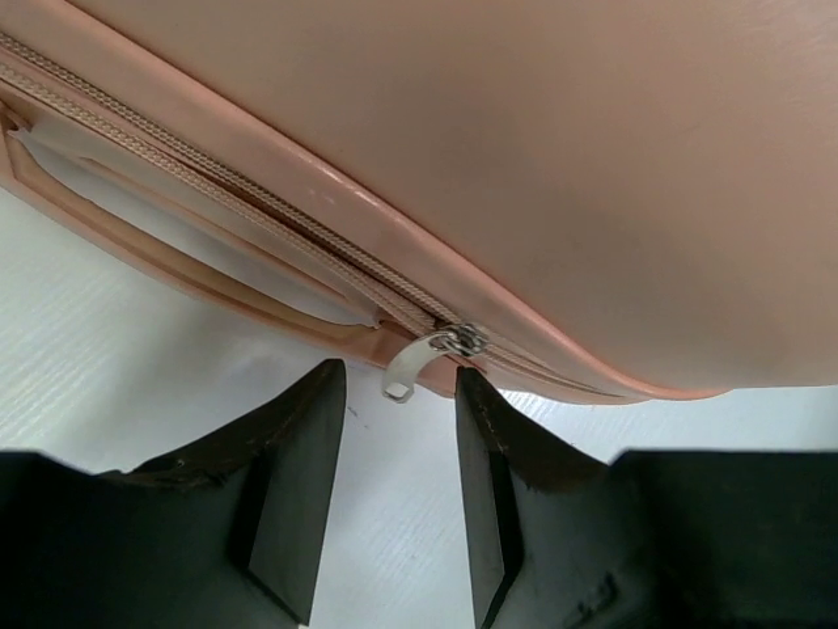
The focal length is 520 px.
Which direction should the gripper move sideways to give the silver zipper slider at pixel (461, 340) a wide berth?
left
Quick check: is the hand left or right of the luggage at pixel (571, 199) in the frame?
left
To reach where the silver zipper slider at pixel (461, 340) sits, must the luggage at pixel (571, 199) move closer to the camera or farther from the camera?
farther
